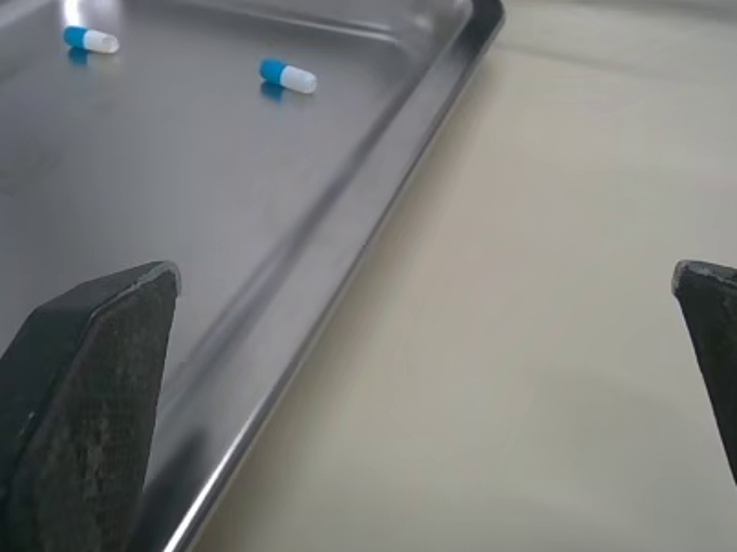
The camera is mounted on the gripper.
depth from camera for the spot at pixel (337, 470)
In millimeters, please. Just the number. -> 131
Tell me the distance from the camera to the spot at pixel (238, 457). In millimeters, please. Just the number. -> 109
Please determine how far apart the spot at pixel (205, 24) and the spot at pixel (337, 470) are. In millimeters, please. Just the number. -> 206
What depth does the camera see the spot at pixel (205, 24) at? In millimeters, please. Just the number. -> 276
